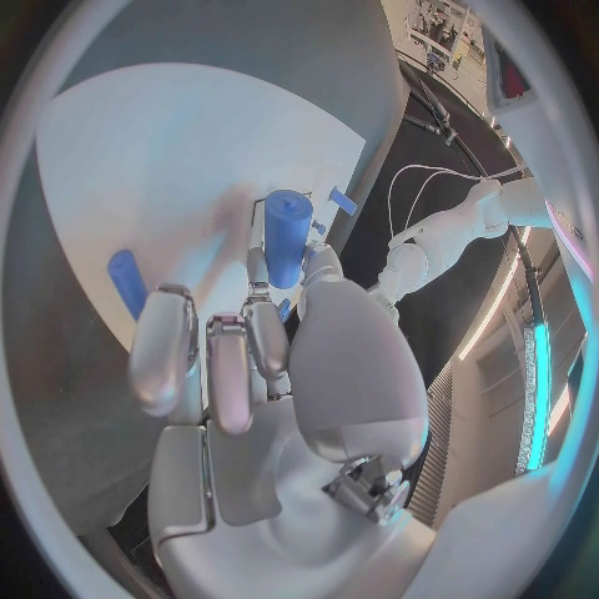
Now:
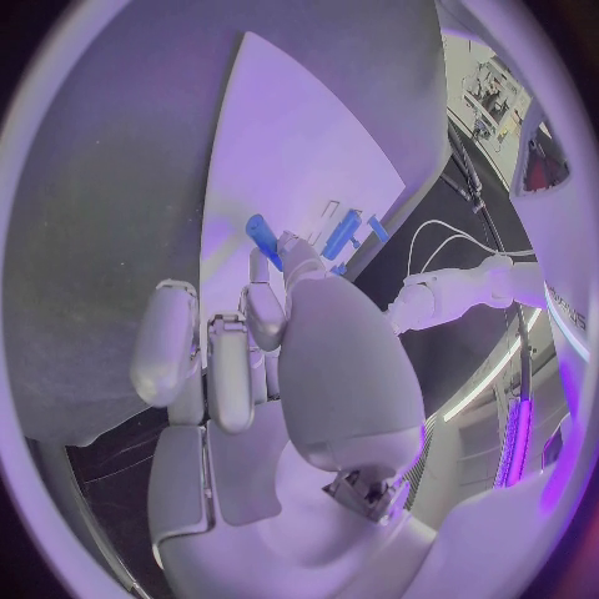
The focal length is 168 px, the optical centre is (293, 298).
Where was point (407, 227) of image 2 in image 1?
[380, 184]
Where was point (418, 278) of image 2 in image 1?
[404, 236]
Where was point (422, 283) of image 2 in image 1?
[409, 241]
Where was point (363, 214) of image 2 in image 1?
[316, 193]
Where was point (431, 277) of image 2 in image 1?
[417, 230]
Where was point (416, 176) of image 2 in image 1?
[376, 128]
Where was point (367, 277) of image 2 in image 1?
[350, 250]
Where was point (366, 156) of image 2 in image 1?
[293, 122]
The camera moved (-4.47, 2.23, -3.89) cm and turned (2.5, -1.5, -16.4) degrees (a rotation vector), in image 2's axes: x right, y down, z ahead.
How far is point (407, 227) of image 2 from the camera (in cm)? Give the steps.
Same point in image 1: (380, 184)
Lens distortion: too large to triangulate
Estimated depth ≈ 62.6 cm
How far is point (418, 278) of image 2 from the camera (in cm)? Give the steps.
Same point in image 1: (404, 236)
Lens distortion: too large to triangulate
Estimated depth ≈ 35.4 cm
